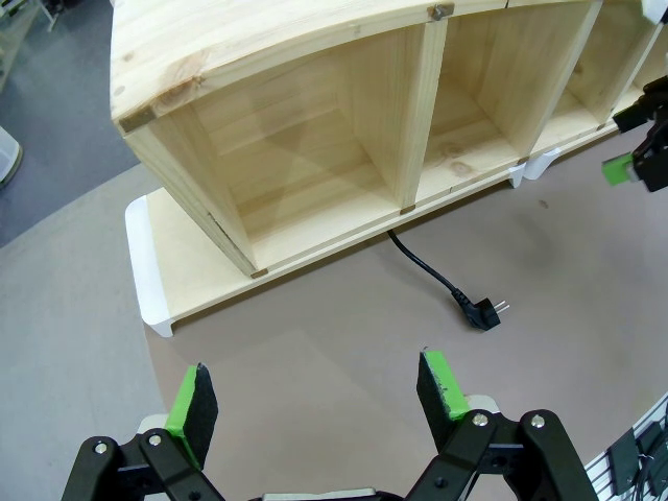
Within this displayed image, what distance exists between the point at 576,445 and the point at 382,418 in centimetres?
26.6

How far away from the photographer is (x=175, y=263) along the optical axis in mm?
467

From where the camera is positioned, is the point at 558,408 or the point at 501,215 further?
the point at 501,215

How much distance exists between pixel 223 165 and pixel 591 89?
1.863 ft

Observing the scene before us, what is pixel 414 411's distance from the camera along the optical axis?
0.42 meters

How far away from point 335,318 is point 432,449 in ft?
0.67

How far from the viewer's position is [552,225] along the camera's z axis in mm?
488

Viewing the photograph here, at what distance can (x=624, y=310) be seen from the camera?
1.408 feet

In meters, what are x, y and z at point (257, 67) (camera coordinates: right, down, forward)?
(-0.043, -0.106, 0.193)

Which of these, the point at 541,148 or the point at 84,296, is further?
the point at 84,296

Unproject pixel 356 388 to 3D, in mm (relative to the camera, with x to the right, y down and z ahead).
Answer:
(27, 160, 438)

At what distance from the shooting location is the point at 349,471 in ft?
1.32

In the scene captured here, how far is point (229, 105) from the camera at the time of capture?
425 millimetres

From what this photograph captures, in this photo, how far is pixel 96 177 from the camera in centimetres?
142.8

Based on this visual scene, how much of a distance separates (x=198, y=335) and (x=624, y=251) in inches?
25.16

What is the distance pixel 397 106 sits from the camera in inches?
12.80

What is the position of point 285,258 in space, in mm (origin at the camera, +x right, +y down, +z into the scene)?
(-56, 3, 436)

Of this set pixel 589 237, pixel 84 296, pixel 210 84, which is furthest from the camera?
pixel 84 296

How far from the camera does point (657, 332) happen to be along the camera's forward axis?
409mm

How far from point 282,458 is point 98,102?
196.7 centimetres

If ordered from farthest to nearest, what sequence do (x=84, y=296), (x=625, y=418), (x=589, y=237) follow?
(x=84, y=296) → (x=589, y=237) → (x=625, y=418)

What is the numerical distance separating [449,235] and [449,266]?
4.5 centimetres

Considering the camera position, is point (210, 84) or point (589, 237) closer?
point (210, 84)
